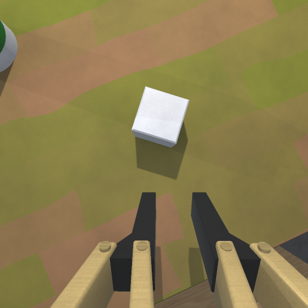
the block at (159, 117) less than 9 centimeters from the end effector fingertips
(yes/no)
yes
